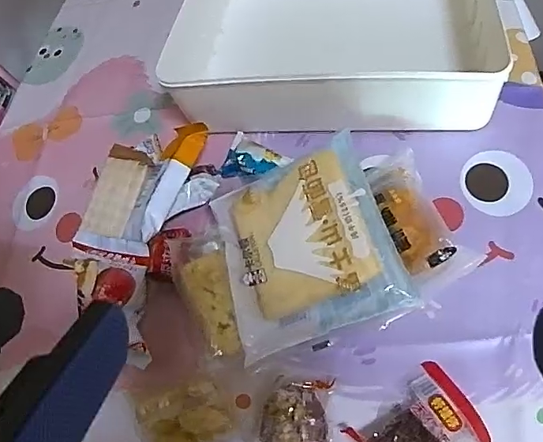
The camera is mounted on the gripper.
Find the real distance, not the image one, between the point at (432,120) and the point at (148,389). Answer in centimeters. Around 34.1 cm.
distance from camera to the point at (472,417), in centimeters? I'd say 30.8 cm.
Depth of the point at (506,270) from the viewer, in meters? Its depth is about 0.357 m.
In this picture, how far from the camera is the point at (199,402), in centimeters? Depth: 34.1 cm.
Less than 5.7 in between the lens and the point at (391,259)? Nope
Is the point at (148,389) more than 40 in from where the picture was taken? Nope
